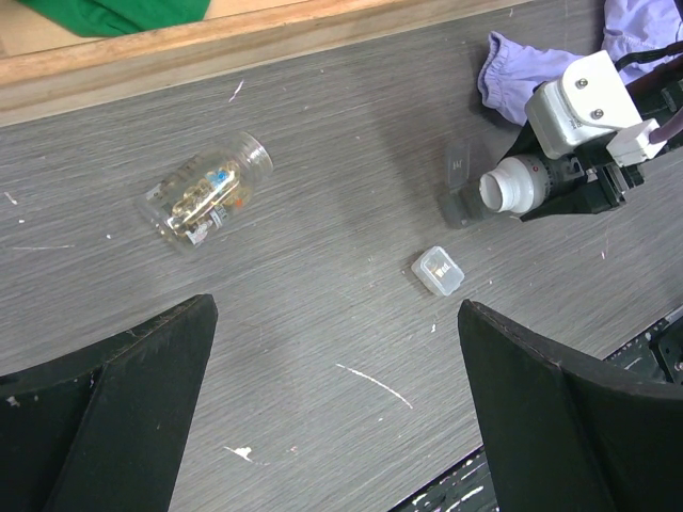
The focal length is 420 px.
Relative to my gripper, is the bottle near [197, 200] on the left or the right? Reply in plain English. Aligning the TCP with the bottle near [197, 200] requires a shift to the left.
How far away along the pointing direction is the bottle near [197, 200] from the gripper fingertips? Reply in plain English. Counting only the direction the gripper points, the bottle near [197, 200] is ahead of the jaw tips by 12.8 cm.
